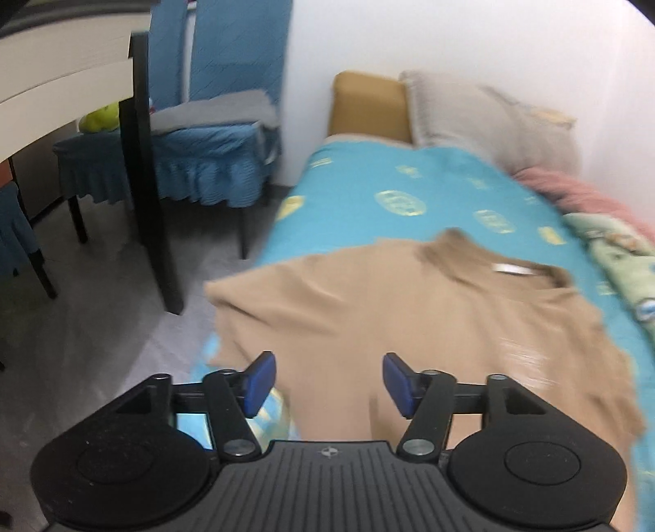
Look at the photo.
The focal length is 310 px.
<question>Based on this photo, what's the distance between point (144, 66) and point (68, 296) (mm)?</question>
<answer>777</answer>
<question>what is distance of point (162, 503) to the camera
In mm, please.</question>
<answer>38</answer>
<question>Who's closer to the camera, point (144, 66) or point (373, 392)?</question>
<answer>point (373, 392)</answer>
<question>what is the distance from camera to point (525, 301) minus the distance to point (460, 339)
In mm, please.</question>
<answer>65</answer>
<question>What depth does the camera see point (73, 229) at (mm)?</question>
<answer>964</answer>
<question>Find the depth of point (68, 296). In mm, please.</question>
<answer>734</answer>
